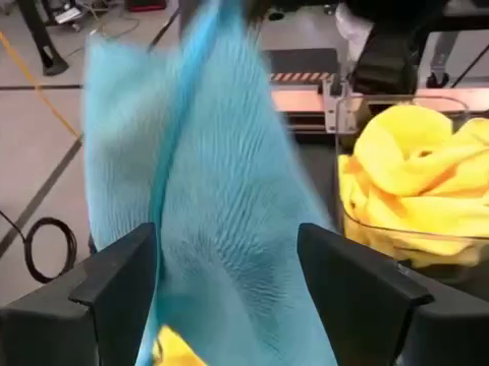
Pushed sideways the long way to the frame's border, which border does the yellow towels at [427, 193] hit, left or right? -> Left.
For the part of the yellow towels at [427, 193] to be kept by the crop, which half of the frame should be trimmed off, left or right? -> Left.
